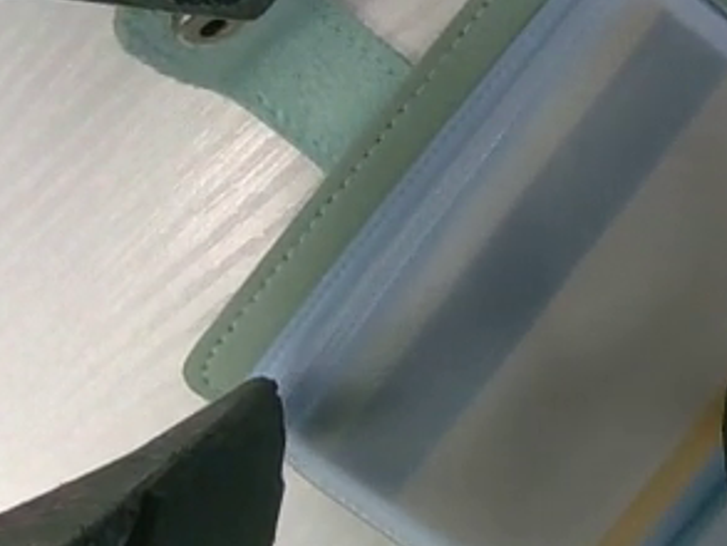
[INFO] camera range to the spot at (470, 73) (cm): 14.4
[INFO] more remote of the spot at (673, 1) and the spot at (73, 21): spot at (73, 21)
[INFO] the card holder located at (681, 331) camera distance (cm): 14.3
[INFO] the spot at (231, 477) z-depth (cm): 12.1
[INFO] the spot at (497, 534) z distance from camera (cm): 15.3
[INFO] the spot at (73, 222) depth estimate (cm): 16.6
